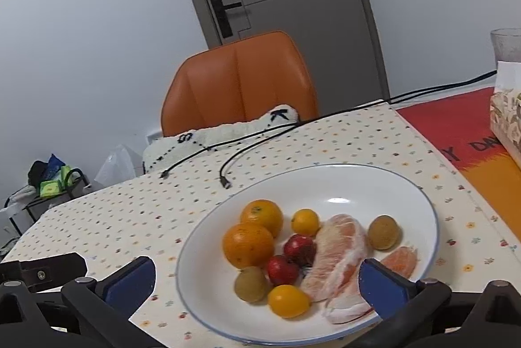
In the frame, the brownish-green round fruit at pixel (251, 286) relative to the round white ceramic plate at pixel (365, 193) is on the left.
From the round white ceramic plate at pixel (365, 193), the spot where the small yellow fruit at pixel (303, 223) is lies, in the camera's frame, 6.0 cm left, 2.6 cm down and 1.0 cm back.
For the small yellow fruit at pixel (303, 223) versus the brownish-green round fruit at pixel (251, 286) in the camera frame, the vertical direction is up.
